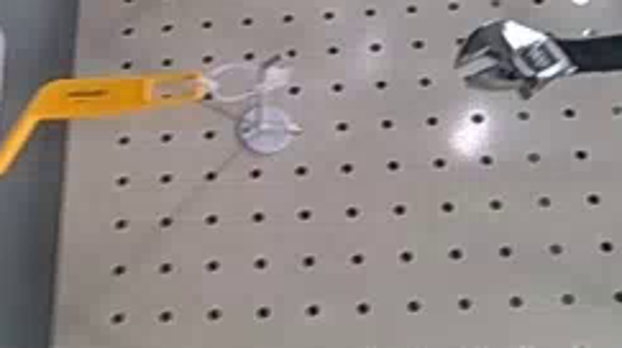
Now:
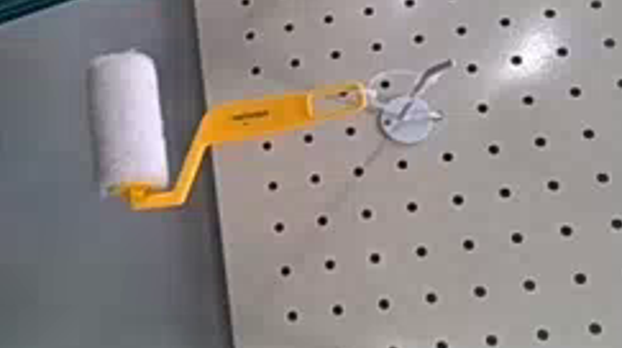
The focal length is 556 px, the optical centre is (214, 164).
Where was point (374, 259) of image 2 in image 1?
[212, 267]
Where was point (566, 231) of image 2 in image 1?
[406, 257]
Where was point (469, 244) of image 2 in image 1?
[310, 260]
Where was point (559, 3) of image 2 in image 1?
[428, 36]
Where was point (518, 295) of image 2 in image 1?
[350, 318]
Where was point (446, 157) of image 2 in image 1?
[300, 171]
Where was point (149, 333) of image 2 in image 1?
out of view
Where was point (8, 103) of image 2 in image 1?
out of view
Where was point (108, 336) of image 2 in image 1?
out of view
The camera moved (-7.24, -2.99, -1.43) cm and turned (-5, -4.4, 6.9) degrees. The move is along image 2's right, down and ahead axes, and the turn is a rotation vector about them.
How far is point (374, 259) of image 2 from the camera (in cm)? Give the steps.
Same point in image 1: (212, 267)
Lens distortion: small
Corrected for the turn = (212, 267) rotated by (5, 4.4, -6.9) degrees = (264, 215)
Disparity in x = 264 - 374 = -110 px
Pixels from centre = 264 - 214 = 50 px
Depth = (focal length * move right - pixels from centre * move ahead) / disparity = (556 * (-7.24) - 50 * (-1.43)) / (-110) = (-4025.44 - (-71.5)) / (-110) = -3953.94 / (-110) = 35.9 cm
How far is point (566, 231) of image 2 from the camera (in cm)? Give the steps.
Same point in image 1: (406, 257)
Lens distortion: small
Corrected for the turn = (406, 257) rotated by (5, 4.4, -6.9) degrees = (460, 183)
Disparity in x = 460 - 566 = -106 px
Pixels from centre = 460 - 214 = 246 px
Depth = (focal length * move right - pixels from centre * move ahead) / disparity = (556 * (-7.24) - 246 * (-1.43)) / (-106) = (-4025.44 - (-351.78)) / (-106) = -3673.66 / (-106) = 34.7 cm
